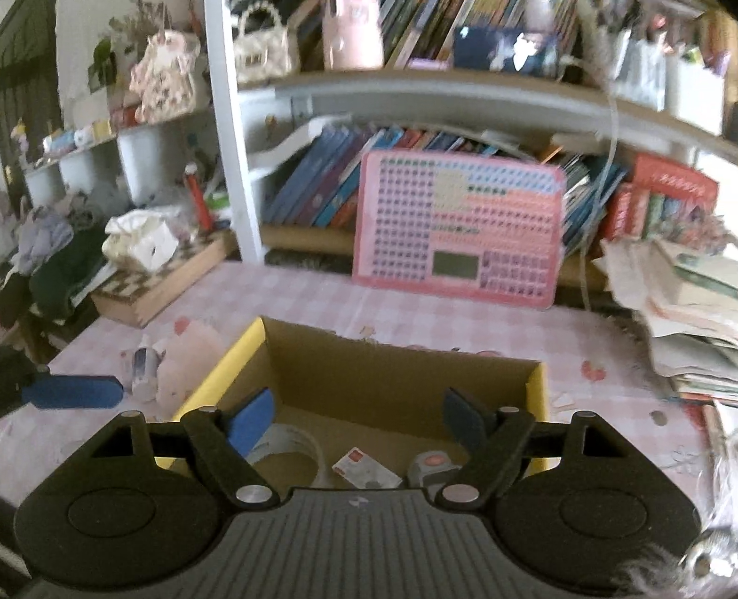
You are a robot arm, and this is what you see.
- distance camera to the checkered wooden box at pixel x=157, y=287: 20 inches
- distance camera to the small card packet at pixel x=366, y=468: 11 inches
- distance camera to the tape roll at pixel x=293, y=447: 12 inches
- distance camera to the small toy car at pixel x=432, y=466: 10 inches
- distance camera to pixel x=67, y=398: 5 inches
- distance camera to pixel x=466, y=380: 10 inches
- real distance the small toy car at pixel x=432, y=466 to the tape roll at pixel x=293, y=447: 5 inches
- deeper of pixel x=217, y=270 and the pink keyboard-like toy at pixel x=463, y=231: Pixel x=217, y=270
